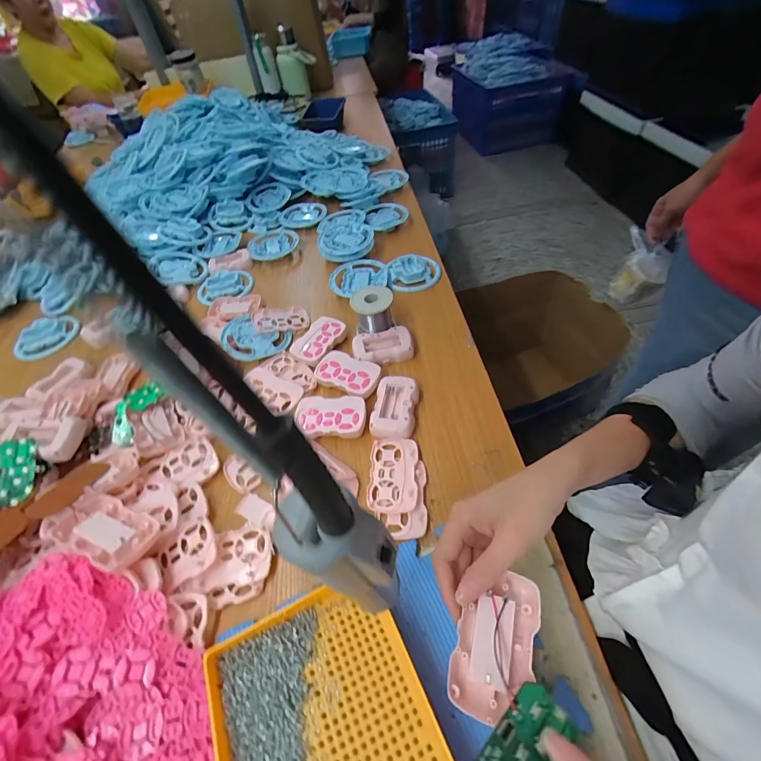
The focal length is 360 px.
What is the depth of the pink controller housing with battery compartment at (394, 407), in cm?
45.8
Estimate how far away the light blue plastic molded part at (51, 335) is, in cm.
62.9
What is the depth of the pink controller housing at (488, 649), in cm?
25.0
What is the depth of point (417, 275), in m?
0.622
